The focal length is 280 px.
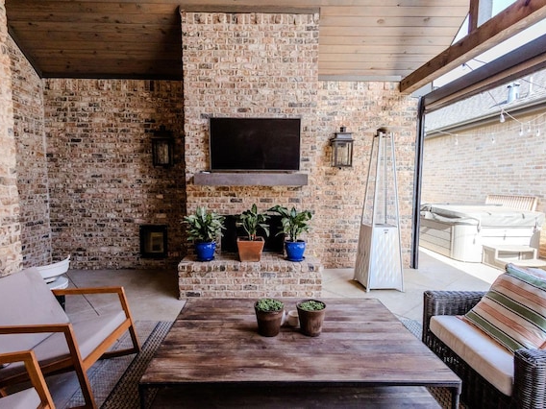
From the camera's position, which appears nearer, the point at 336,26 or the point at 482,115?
the point at 336,26

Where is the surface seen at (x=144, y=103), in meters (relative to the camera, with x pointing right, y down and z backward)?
(-2.03, -1.60, -4.42)

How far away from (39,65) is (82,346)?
14.8ft

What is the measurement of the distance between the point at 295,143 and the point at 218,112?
1.07 metres

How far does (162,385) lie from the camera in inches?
52.6

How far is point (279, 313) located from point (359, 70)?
3.98m

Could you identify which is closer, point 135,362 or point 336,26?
point 135,362

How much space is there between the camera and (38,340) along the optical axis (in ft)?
6.06

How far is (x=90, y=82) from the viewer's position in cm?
434

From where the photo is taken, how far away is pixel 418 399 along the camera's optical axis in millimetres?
1720

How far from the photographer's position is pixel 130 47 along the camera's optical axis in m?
3.97

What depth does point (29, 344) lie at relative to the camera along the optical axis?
5.82 feet

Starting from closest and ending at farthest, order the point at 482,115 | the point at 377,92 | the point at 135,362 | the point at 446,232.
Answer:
the point at 135,362 < the point at 377,92 < the point at 446,232 < the point at 482,115

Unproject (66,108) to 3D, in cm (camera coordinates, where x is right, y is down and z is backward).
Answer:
(-323, -151, -435)

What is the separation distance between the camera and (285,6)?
353cm

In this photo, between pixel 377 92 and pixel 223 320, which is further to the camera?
pixel 377 92

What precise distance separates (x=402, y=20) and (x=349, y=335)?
3910mm

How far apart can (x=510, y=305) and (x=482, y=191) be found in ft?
21.8

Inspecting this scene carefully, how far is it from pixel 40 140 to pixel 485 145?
9233 millimetres

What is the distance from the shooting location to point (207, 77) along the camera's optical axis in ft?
11.8

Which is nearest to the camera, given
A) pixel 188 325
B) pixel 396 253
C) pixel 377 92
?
pixel 188 325

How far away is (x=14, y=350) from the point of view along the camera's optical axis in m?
1.69

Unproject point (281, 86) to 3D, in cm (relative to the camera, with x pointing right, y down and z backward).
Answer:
(10, -152, -367)
